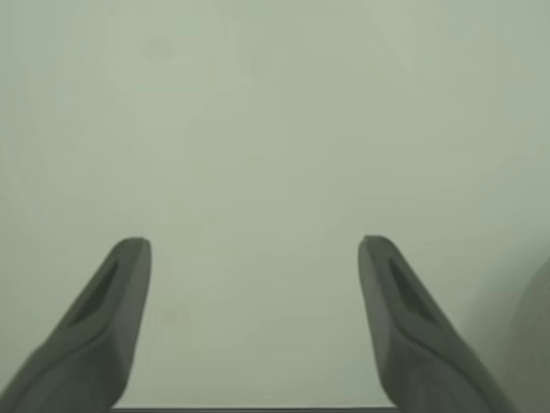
- estimated depth of the spot at pixel (312, 87): 481 mm
- the spot at pixel (443, 40) depth (from camera): 449 mm
- viewer distance to the spot at pixel (326, 10): 453 mm
- range to the spot at pixel (278, 95): 489 mm
- camera-to-spot at pixel (103, 351) distance: 84 mm
- point-to-point distance the spot at pixel (103, 351)–the spot at pixel (443, 40): 434 mm
- true distance the spot at pixel (326, 10) to the spot at pixel (312, 87): 65 mm
- range to the spot at pixel (57, 241): 590 mm
